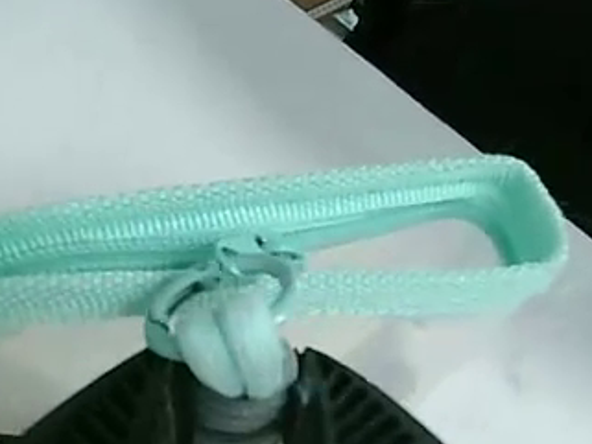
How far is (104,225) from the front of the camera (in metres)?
0.14

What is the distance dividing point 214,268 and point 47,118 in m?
0.34

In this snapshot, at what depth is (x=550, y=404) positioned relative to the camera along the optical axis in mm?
424

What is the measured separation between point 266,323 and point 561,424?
32.7 centimetres

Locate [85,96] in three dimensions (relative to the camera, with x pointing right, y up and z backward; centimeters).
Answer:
(-12.1, 7.2, -47.7)

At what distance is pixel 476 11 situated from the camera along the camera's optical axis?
1.943 ft

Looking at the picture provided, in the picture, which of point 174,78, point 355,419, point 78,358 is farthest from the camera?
point 174,78

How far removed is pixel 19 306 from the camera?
0.456ft

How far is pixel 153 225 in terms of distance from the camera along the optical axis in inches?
5.53

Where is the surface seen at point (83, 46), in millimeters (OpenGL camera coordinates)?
(-130, 107, -506)

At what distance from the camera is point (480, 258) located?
48.6 cm

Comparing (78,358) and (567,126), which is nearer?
(78,358)

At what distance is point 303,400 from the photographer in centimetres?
12.6

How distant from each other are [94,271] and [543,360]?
1.150 ft

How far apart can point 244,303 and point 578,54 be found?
461 mm

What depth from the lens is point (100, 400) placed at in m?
0.12

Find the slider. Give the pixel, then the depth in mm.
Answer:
(249, 268), 141 mm

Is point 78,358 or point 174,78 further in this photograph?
point 174,78
